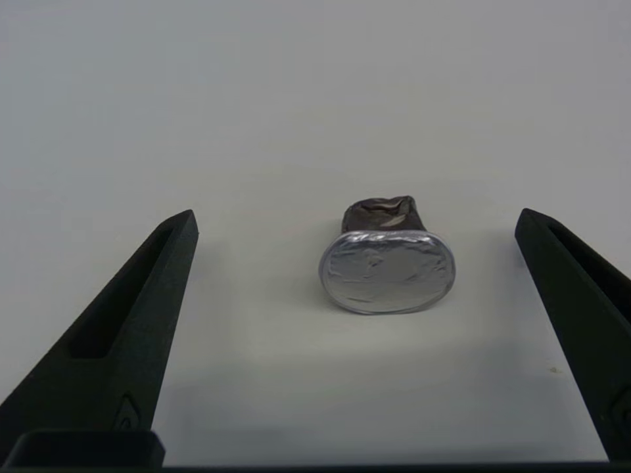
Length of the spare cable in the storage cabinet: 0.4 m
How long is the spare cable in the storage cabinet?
0.4 m
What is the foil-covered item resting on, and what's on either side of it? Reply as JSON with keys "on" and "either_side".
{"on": "white surface", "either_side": "dark gripper fingers"}
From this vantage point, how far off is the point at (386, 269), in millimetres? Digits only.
113
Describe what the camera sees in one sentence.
A small silver and dark metallic item with a flat, rounded foil face sits on a plain white surface between two dark gripper fingers.
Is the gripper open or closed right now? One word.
open
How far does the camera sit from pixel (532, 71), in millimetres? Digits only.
161
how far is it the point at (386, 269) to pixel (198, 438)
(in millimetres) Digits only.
74
